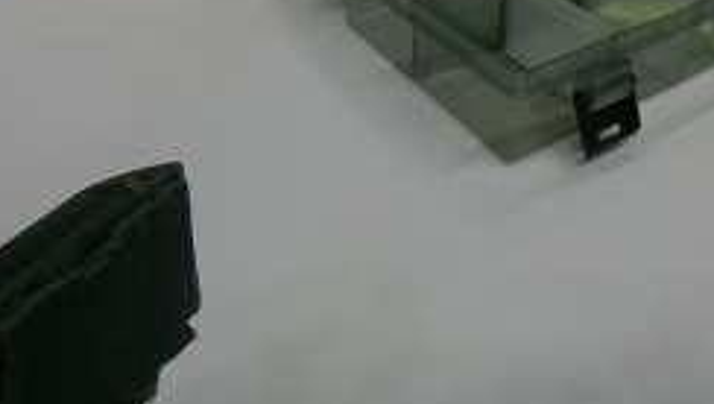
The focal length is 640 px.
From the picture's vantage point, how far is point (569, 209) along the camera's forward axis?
0.696 feet

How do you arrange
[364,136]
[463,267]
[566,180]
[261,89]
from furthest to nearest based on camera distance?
1. [261,89]
2. [364,136]
3. [566,180]
4. [463,267]

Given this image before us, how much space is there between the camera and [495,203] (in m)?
0.22

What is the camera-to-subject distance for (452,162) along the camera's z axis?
233 millimetres

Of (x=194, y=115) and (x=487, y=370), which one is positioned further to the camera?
(x=194, y=115)

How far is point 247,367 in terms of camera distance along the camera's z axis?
0.18 metres

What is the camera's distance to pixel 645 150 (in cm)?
22.9

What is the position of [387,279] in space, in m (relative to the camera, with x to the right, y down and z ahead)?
(0.010, 0.024, 0.198)

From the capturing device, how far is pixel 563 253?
19.9 cm

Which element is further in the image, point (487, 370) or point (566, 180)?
point (566, 180)

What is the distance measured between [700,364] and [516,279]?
0.06 metres

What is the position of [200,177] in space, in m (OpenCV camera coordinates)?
(-0.055, -0.009, 0.236)

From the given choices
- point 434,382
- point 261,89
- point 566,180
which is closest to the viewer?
point 434,382

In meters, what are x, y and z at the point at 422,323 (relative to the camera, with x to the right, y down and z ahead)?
(0.020, 0.035, 0.186)

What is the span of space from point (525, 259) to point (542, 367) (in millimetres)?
38

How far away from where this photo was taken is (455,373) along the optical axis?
175mm

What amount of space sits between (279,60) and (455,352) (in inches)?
6.44

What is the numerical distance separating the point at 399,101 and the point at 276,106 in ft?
0.16

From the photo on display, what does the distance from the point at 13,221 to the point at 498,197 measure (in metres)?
0.16

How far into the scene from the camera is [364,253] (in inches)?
8.11

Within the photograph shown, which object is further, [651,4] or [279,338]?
[651,4]

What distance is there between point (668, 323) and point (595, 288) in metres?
0.02

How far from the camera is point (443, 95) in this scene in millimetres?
252
